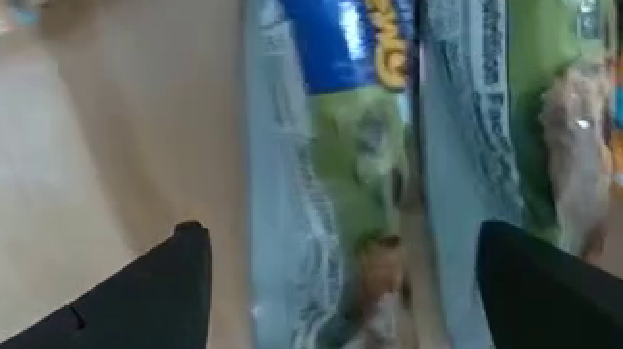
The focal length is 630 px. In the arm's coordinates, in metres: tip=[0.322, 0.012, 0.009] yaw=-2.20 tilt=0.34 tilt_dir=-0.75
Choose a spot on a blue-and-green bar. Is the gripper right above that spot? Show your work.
Blue-and-green bar: at (336, 153)
Where the gripper would land: (362, 255)
Error right in the picture ≈ -0.005 m
Error up in the picture ≈ 0.017 m
Picture right, in the arm's axes = (cos(yaw), sin(yaw)) = (cos(-2.20), sin(-2.20)) = (-0.589, -0.808)
Picture up, in the arm's axes = (-sin(yaw), cos(yaw)) = (0.808, -0.589)
Move = error right × picture right + error up × picture up = -0.005 × (-0.589, -0.808) + 0.017 × (0.808, -0.589) = (0.017, -0.006) m
Target = tip + move = (0.322, 0.012) + (0.017, -0.006) = (0.339, 0.006) m
Distance to move = √(0.017² + (-0.006)²) = 0.018 m
Lined up (within 0.02 m)? 0.018 < 0.02, so yes
